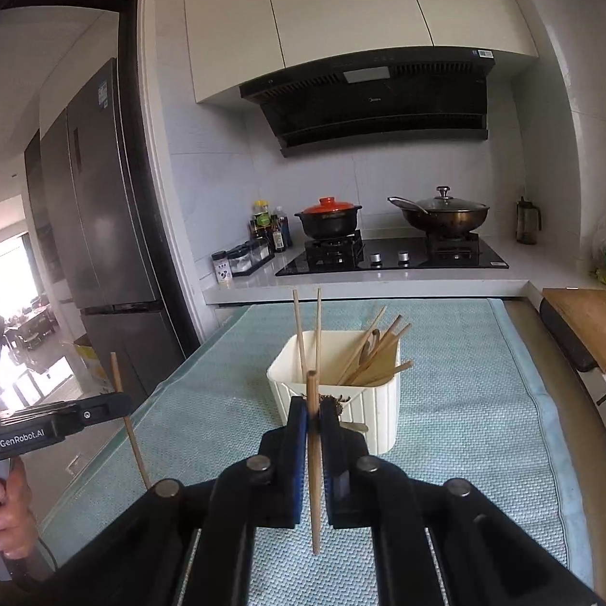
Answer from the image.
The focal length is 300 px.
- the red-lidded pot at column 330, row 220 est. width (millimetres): 204
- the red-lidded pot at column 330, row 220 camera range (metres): 0.99
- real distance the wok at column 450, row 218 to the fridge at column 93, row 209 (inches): 54
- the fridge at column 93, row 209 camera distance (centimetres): 92
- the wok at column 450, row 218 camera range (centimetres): 80
